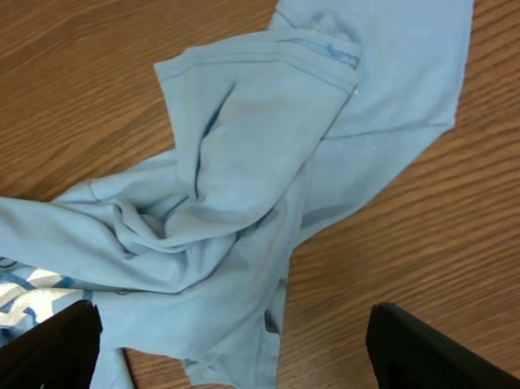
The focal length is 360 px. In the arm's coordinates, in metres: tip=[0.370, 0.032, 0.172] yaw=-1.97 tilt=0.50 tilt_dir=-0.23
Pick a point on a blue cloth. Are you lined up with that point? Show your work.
Blue cloth: pixel (310, 102)
Going straight down, the gripper lands at: (256, 250)
Error right in the picture: about 0.041 m
Error up in the picture: about 0.113 m
Picture right, in the arm's axes = (cos(yaw), sin(yaw)) = (cos(-1.97), sin(-1.97)) = (-0.389, -0.921)
Picture up, in the arm's axes = (-sin(yaw), cos(yaw)) = (0.921, -0.389)
Move = error right * picture right + error up * picture up = 0.041 * (-0.389, -0.921) + 0.113 * (0.921, -0.389) = (0.088, -0.082) m
Goal = tip + move = (0.370, 0.032) + (0.088, -0.082) = (0.458, -0.050) m
Length of the move = sqrt(0.088^2 + (-0.082)^2) = 0.120 m
Lined up (within 0.02 m)? 0.120 >= 0.02, so no
